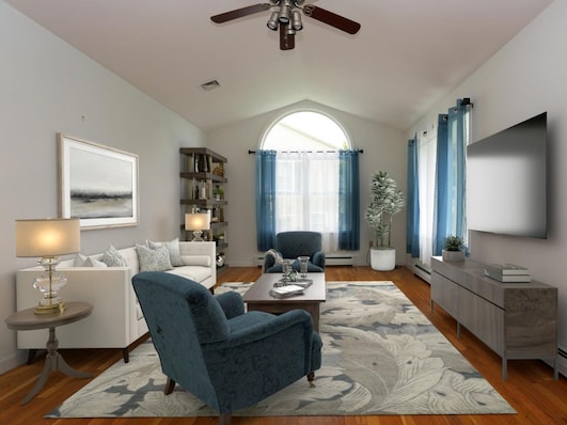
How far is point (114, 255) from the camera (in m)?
3.514
